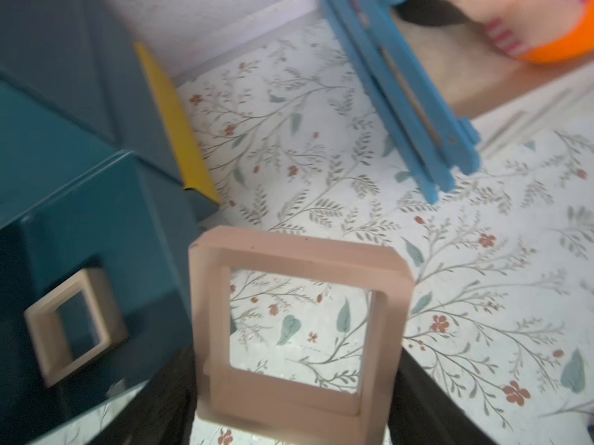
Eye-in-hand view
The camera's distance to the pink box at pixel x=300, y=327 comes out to 27.4 cm.
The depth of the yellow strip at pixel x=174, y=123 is 28.2 cm.
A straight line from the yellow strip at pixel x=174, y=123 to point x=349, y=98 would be 21.3 cm long.
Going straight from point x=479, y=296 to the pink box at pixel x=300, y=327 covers 18.0 cm.
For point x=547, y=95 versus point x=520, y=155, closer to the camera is point x=547, y=95.
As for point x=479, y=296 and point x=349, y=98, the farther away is point x=349, y=98.
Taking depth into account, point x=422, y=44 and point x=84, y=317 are 39.6 cm apart.
